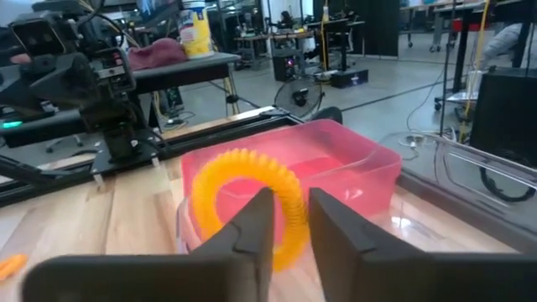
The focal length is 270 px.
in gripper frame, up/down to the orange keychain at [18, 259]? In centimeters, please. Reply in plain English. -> 18.9 centimetres down.
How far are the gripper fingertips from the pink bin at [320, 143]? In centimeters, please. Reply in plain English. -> Something like 38.3 centimetres.
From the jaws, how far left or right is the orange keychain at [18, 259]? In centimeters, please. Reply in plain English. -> Roughly 32.3 centimetres left.
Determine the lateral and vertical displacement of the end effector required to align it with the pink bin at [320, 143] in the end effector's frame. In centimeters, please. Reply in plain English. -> It's 8.3 centimetres right and 9.7 centimetres down in the gripper's frame.
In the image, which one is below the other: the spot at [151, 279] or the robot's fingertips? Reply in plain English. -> In the image, the spot at [151, 279] is below the robot's fingertips.
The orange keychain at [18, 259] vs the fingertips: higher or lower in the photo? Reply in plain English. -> The orange keychain at [18, 259] is lower in the photo.
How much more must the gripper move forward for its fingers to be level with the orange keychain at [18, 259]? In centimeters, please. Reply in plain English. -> It's 17.4 centimetres.
